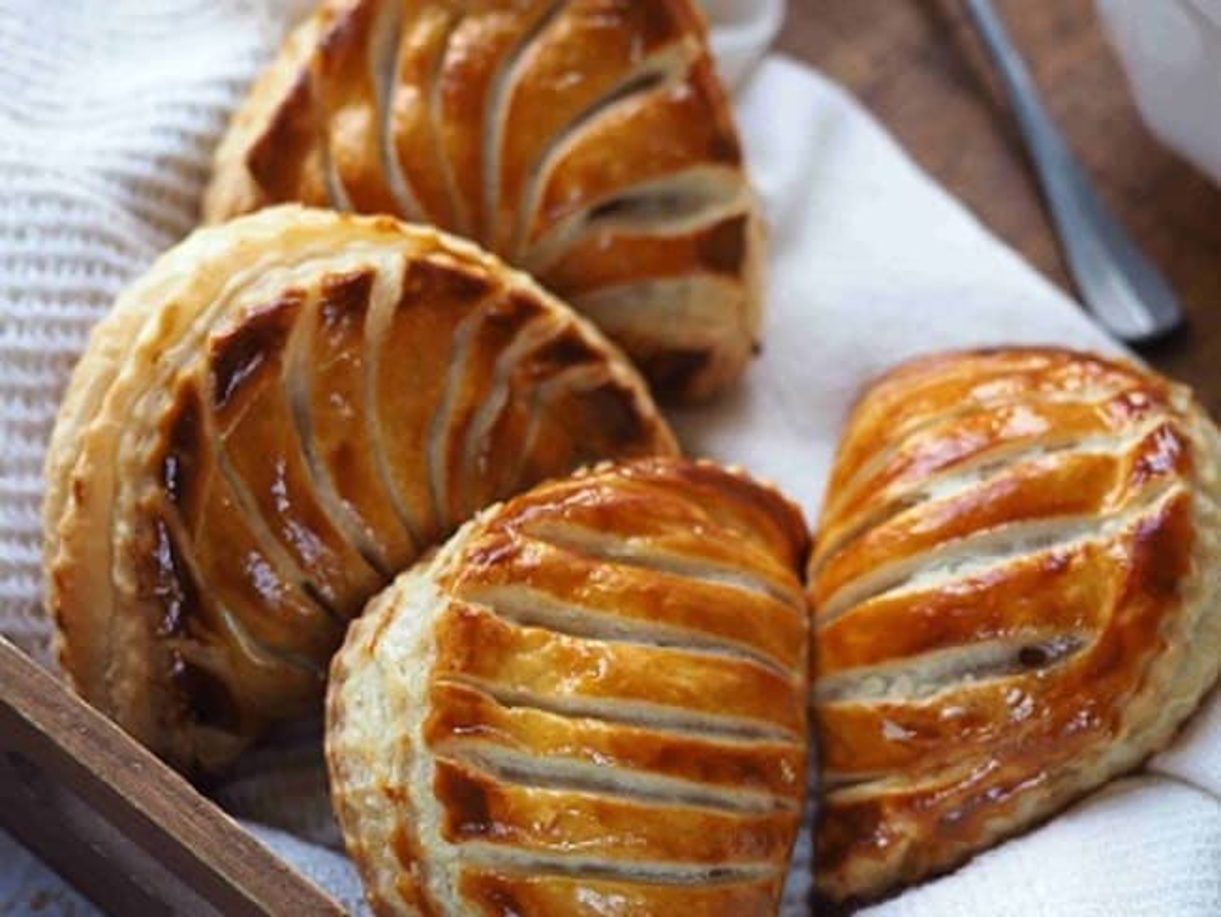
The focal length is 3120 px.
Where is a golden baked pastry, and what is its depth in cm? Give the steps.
Pixel: (297, 455)
Edges: (61, 641), (528, 280)
Size in pixels = sqrt((528 - 61)**2 + (641 - 280)**2) = 590 px
True size ~ 10.5 cm
Distance from the camera = focal length * true size / size in pixels = 3120 * 10.5 / 590 = 55.5 cm
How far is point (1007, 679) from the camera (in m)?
0.541
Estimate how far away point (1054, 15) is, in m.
0.724
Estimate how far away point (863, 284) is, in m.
0.659
